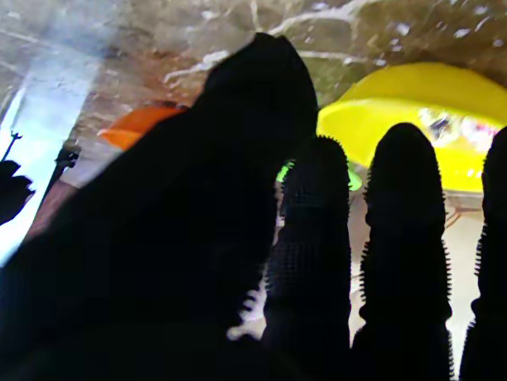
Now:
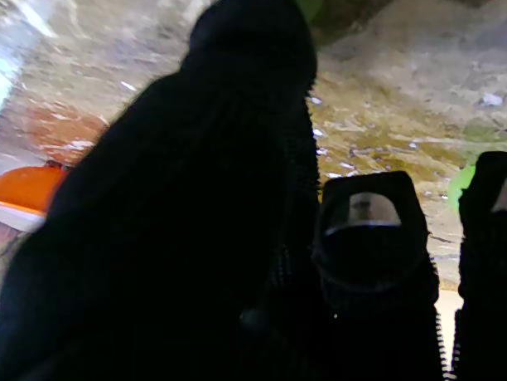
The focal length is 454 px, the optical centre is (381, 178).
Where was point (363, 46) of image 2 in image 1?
out of view
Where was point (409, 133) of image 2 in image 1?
out of view
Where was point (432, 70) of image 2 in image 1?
out of view
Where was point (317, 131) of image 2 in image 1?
out of view
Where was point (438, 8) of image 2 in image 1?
out of view
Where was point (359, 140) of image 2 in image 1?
out of view
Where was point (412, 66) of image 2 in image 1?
out of view
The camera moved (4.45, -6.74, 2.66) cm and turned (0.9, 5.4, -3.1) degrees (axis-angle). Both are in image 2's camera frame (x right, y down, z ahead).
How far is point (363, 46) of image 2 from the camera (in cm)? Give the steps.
Match in image 1: out of view, so can't triangulate
Depth ≈ 10.0 cm
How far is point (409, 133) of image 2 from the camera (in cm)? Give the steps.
Match in image 1: out of view, so can't triangulate
Depth ≈ 13.9 cm
